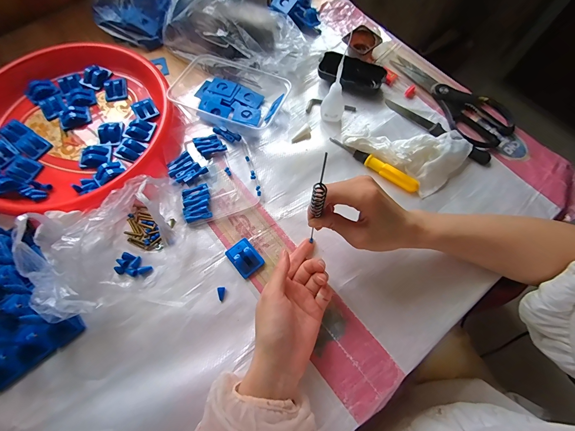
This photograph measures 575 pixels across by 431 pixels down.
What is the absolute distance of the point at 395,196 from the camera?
40.7 cm

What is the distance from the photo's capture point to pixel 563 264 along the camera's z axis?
316 mm

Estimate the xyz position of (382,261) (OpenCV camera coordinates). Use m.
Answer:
(0.124, 0.061, 0.370)

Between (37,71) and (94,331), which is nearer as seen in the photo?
(94,331)

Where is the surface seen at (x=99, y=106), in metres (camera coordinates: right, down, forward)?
(-0.308, -0.178, 0.461)

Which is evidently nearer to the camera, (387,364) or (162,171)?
(387,364)

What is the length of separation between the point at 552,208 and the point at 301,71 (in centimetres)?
43.4

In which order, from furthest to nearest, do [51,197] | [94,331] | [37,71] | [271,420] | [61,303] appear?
[37,71] → [51,197] → [94,331] → [61,303] → [271,420]

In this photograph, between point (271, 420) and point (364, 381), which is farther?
point (364, 381)

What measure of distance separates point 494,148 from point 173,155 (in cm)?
49.4

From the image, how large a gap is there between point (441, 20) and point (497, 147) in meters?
1.093

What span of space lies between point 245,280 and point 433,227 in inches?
9.09

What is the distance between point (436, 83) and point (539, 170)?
0.687 ft

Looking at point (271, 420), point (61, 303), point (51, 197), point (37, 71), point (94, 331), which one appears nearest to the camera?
point (271, 420)

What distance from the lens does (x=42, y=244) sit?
1.179 feet

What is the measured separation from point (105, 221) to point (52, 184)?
0.501 feet

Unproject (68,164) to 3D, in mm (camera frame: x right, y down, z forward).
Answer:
(-324, -76, 417)

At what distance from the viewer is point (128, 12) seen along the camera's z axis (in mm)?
486

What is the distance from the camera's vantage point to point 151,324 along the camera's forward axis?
34.0 cm

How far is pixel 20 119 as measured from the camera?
1.466 feet

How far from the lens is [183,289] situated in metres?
0.355

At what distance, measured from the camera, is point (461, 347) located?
1.486 feet

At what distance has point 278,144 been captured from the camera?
1.436 feet
